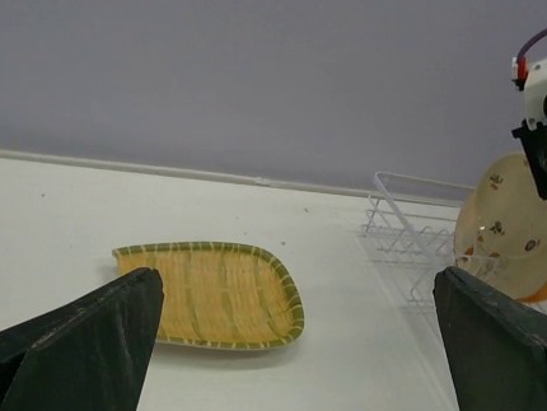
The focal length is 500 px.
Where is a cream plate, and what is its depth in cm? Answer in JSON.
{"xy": [505, 229], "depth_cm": 75.1}
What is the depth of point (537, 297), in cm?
71.7
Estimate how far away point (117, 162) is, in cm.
75.4
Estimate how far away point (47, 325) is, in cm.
9.8
